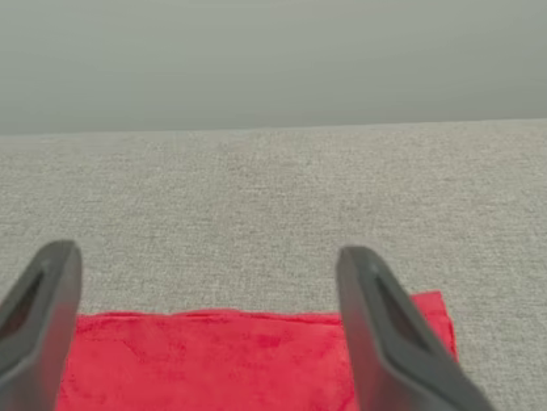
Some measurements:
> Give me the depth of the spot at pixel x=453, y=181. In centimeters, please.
33.4 cm
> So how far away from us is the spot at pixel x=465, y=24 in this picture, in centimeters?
51.1 cm
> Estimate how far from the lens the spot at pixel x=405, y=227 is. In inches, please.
11.9 in
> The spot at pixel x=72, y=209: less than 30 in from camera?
Yes
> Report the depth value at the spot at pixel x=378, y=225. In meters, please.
0.305 m
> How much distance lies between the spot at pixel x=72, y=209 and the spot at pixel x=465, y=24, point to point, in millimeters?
342 mm
